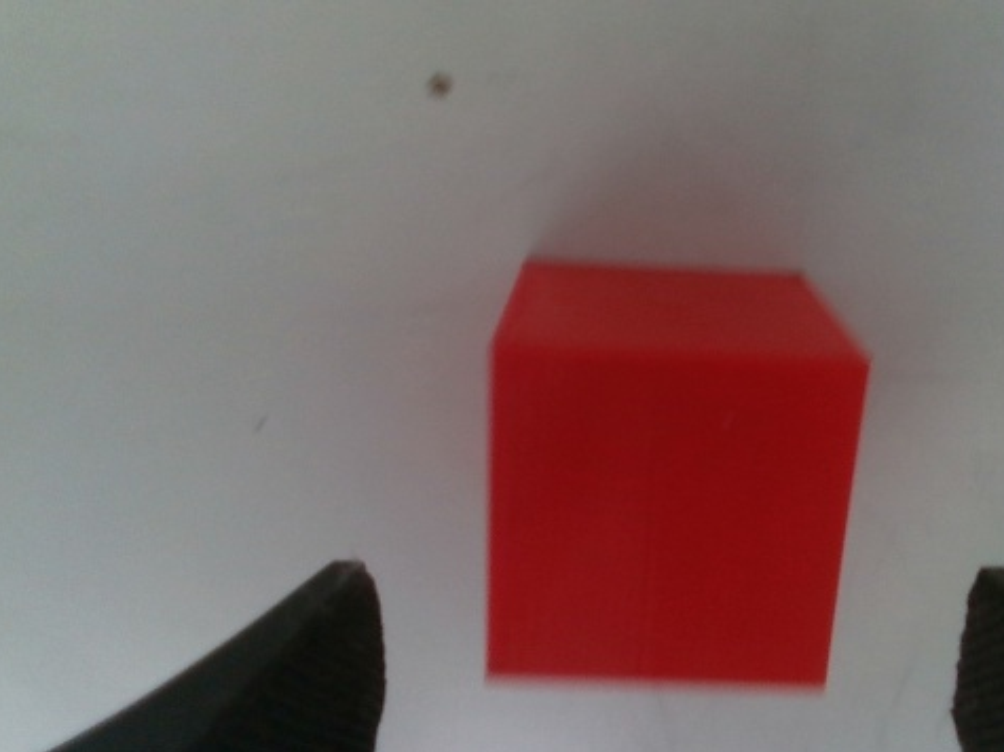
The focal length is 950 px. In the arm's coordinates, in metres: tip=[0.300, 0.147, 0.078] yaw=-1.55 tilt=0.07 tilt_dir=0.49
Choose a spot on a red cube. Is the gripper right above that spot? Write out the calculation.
Red cube: at (671, 497)
Spot straight below the gripper: (672, 561)
Offset right in the image ≈ -0.001 m
Offset up in the image ≈ 0.010 m
Image right, in the arm's axes = (cos(yaw), sin(yaw)) = (cos(-1.55), sin(-1.55)) = (0.021, -1.000)
Image up, in the arm's axes = (-sin(yaw), cos(yaw)) = (1.000, 0.021)
Move = offset right · image right + offset up · image up = -0.001 · (0.021, -1.000) + 0.010 · (1.000, 0.021) = (0.010, 0.001) m
Goal = tip + move = (0.300, 0.147) + (0.010, 0.001) = (0.310, 0.148) m
Distance to move = √(0.010² + 0.001²) = 0.010 m
Lined up (within 0.02 m)? 0.010 < 0.02, so yes
